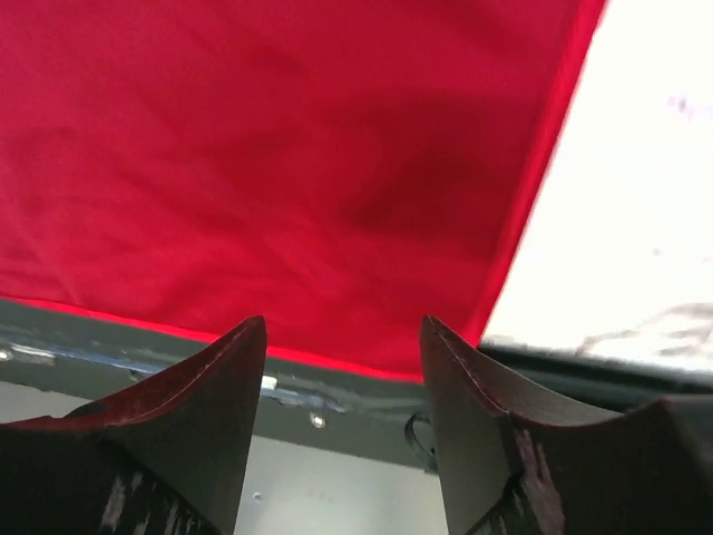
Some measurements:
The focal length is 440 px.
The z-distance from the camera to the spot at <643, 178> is 5 inches.
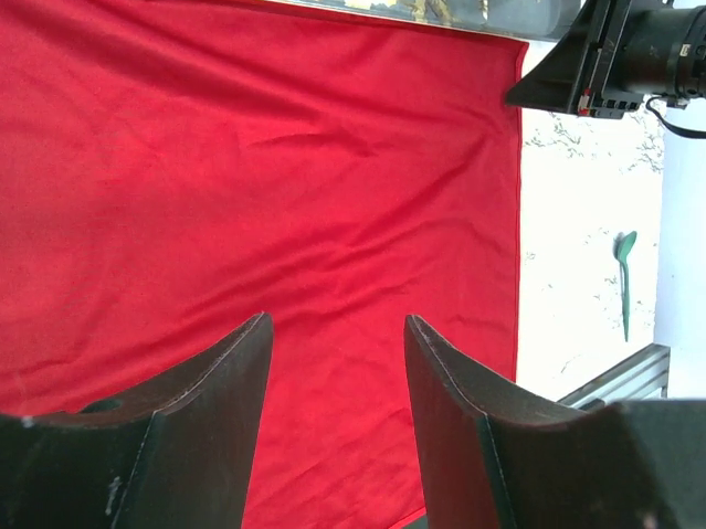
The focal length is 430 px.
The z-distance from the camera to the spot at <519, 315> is 19 inches.
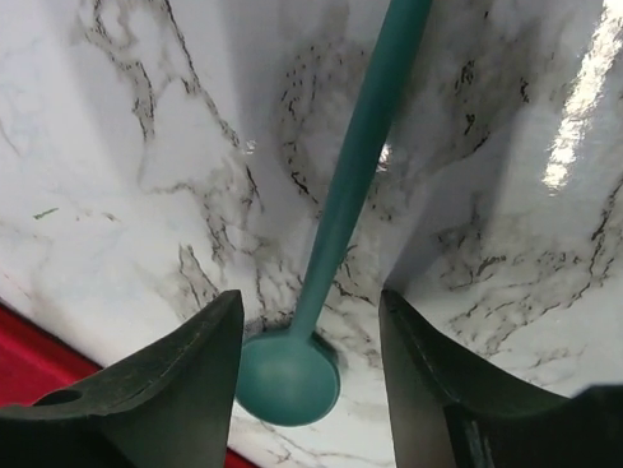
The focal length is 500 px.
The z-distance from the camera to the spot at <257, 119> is 4 inches.
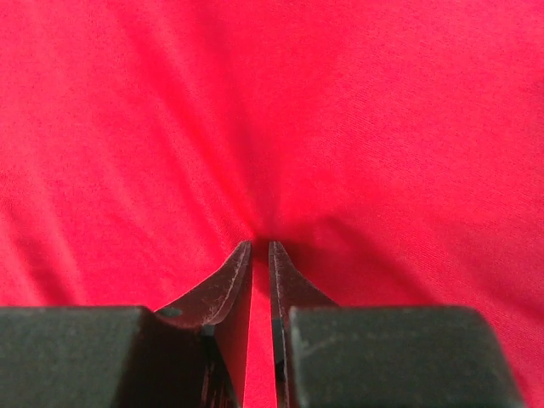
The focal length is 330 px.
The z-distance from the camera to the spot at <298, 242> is 6 inches.
